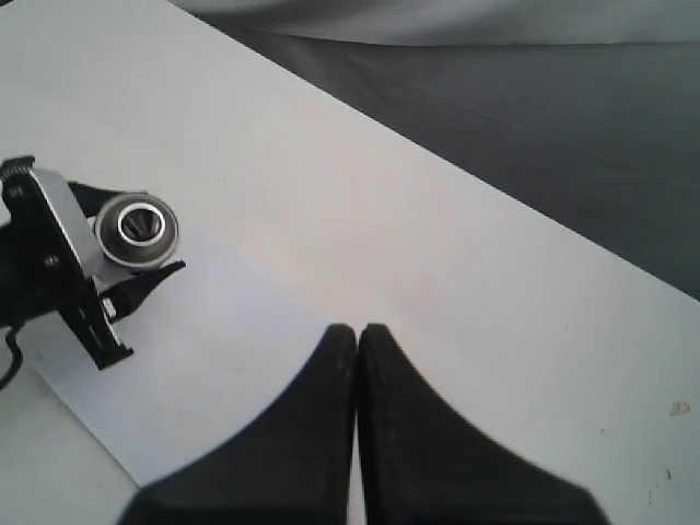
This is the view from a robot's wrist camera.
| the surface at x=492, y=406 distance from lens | 54 cm |
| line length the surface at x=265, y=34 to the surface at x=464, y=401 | 98 cm |
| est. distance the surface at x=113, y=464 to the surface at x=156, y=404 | 6 cm |
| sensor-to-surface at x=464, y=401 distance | 54 cm |
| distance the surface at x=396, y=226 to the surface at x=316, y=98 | 26 cm |
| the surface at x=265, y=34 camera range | 123 cm |
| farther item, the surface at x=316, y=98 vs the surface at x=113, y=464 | the surface at x=316, y=98 |
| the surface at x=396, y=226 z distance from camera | 67 cm |
